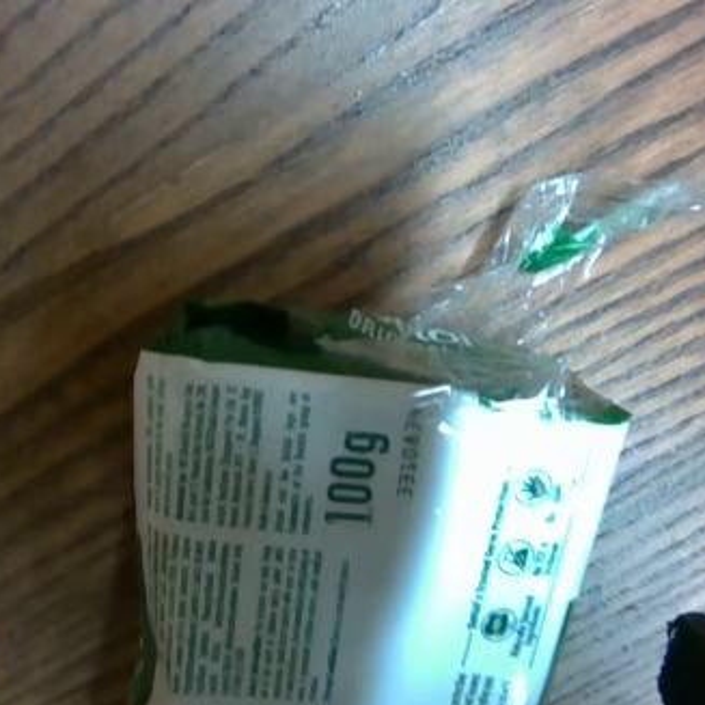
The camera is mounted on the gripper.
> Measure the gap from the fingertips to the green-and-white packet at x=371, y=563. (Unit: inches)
0.9
